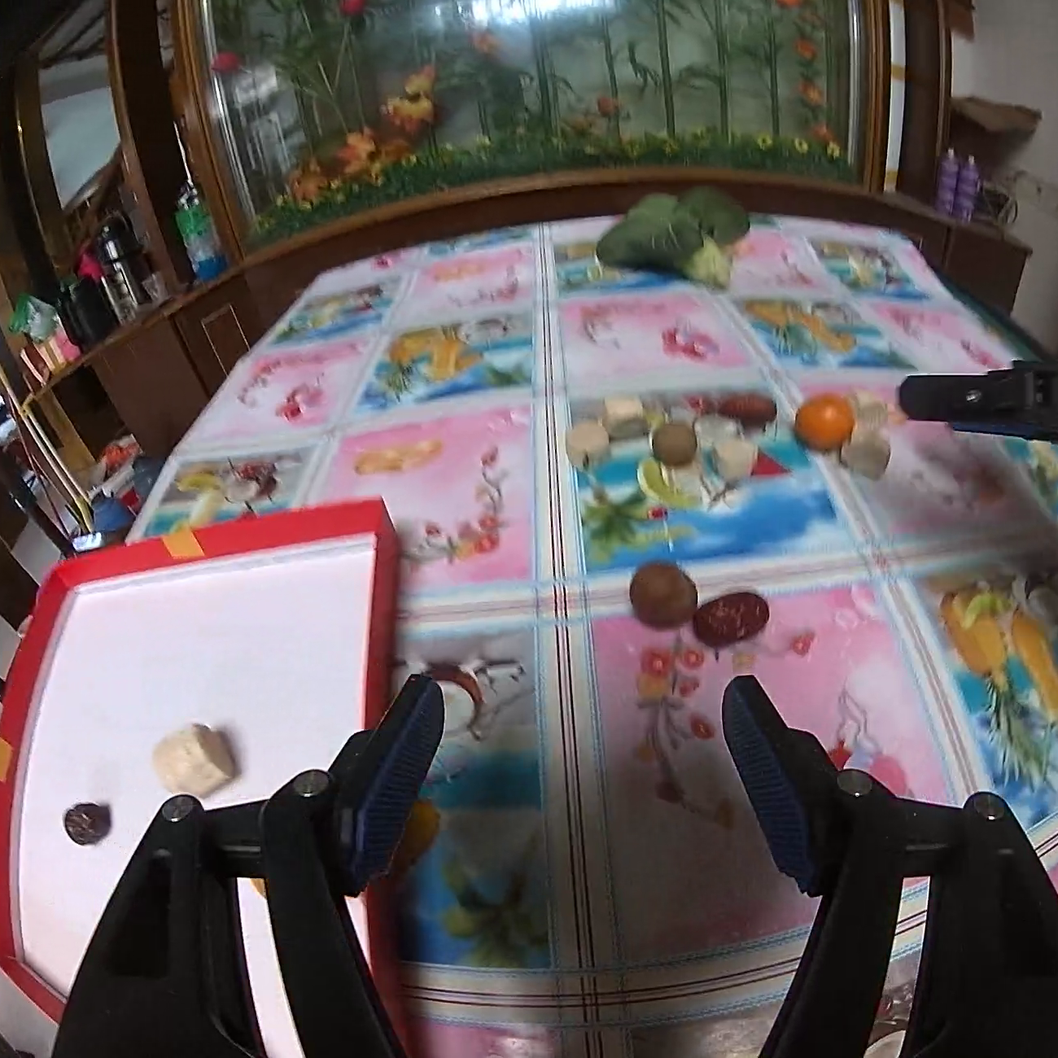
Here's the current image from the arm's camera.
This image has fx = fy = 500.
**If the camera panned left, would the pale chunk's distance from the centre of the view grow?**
No

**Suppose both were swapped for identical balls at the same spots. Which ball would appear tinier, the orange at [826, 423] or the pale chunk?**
The orange

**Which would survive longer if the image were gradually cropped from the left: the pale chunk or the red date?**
The red date

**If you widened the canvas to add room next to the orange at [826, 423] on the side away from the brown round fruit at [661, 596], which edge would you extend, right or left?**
Right

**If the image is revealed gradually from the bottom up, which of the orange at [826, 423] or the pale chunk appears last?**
The orange

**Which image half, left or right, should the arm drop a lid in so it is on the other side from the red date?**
Left

